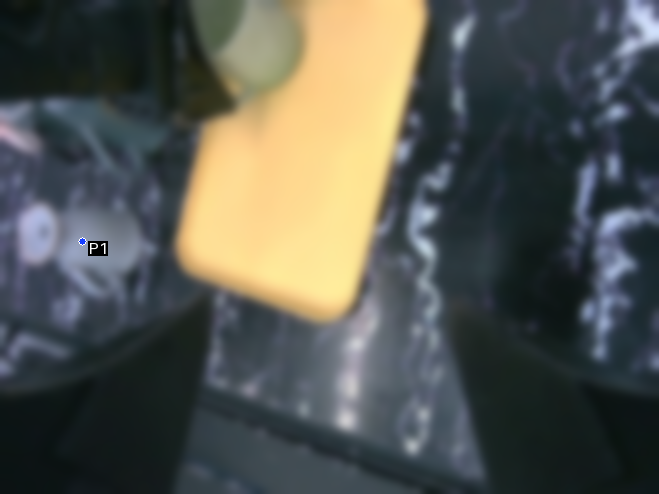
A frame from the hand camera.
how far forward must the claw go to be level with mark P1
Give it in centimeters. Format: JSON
{"estimate_cm": 20.8}

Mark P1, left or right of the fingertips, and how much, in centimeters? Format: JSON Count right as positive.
{"right_cm": -26.9}

